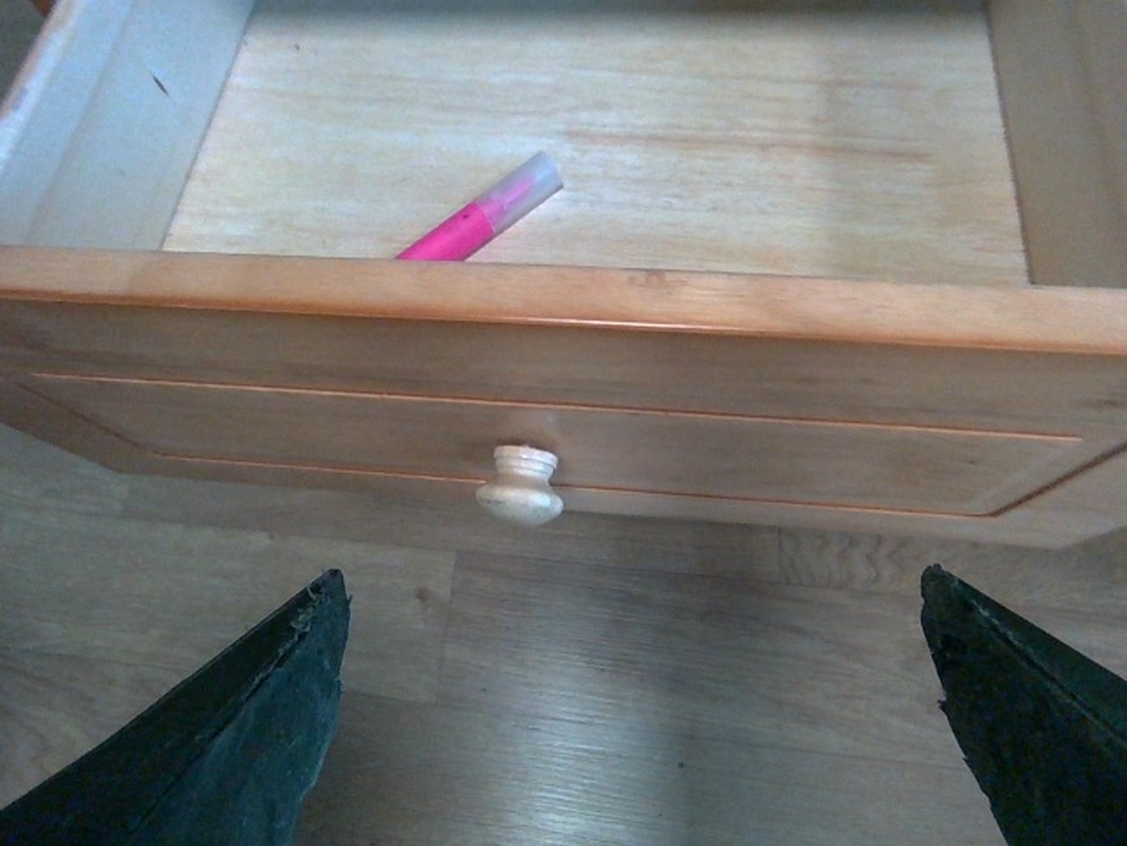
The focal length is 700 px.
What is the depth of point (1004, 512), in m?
0.211
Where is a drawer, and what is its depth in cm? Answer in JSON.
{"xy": [793, 312], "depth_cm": 13.0}
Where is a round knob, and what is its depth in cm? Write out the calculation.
Pixel: (522, 487)
Edge pixels: (513, 522), (533, 448)
Apparent size = sqrt((533 - 513)^2 + (522 - 448)^2) = 77 px
Actual size ≈ 2.1 cm
Depth = focal length * actual size / apparent size = 700 * 2.1 / 77 = 19.1 cm
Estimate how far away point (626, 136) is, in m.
0.289
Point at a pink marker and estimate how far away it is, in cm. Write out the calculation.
Pixel: (472, 219)
Edge pixels: (470, 203), (495, 237)
Apparent size = sqrt((495 - 470)^2 + (237 - 203)^2) = 42 px
Actual size ≈ 1.6 cm
Depth = focal length * actual size / apparent size = 700 * 1.6 / 42 = 26.7 cm
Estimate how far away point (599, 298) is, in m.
0.134
